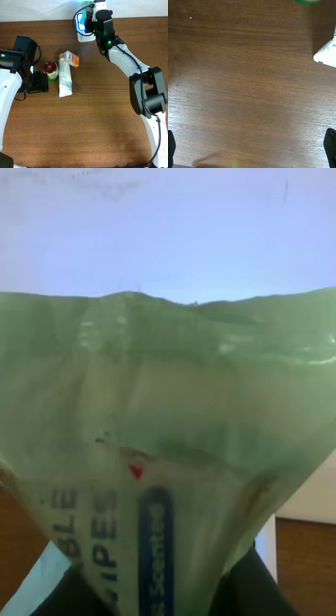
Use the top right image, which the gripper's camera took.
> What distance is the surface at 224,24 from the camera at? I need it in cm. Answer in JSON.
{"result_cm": 25.0}
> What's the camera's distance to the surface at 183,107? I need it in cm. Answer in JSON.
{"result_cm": 30.8}
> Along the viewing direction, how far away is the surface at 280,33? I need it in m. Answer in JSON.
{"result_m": 0.247}
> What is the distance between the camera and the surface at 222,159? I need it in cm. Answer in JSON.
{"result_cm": 34.0}
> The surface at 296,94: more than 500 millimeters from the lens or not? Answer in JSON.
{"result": false}
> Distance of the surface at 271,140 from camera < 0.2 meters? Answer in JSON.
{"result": false}
